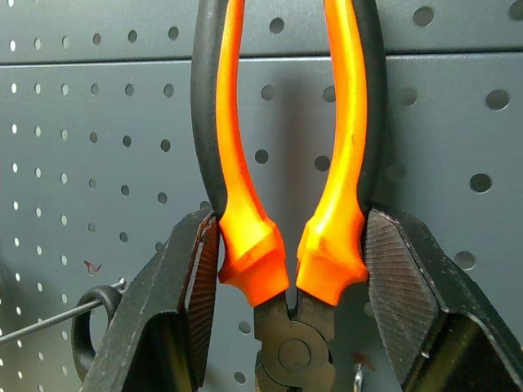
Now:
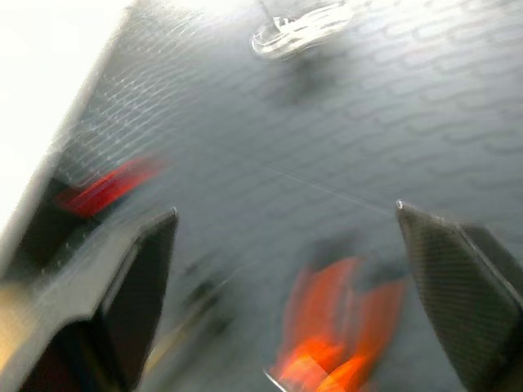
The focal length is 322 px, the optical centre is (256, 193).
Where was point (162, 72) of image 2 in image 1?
out of view
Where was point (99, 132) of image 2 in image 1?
out of view
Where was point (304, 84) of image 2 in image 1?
out of view
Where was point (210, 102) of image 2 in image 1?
out of view
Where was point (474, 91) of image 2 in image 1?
out of view
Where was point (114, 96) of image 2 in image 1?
out of view
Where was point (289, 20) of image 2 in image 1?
out of view
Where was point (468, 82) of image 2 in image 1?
out of view
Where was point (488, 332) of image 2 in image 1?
on the gripper
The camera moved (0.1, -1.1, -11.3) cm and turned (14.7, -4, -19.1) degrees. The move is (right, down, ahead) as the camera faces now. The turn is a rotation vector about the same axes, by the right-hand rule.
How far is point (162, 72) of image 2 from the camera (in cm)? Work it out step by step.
Same point in image 1: out of view, so can't triangulate
Estimated depth ~ 38.9 cm
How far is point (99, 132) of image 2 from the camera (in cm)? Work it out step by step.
Same point in image 1: out of view, so can't triangulate
Estimated depth ~ 41.8 cm
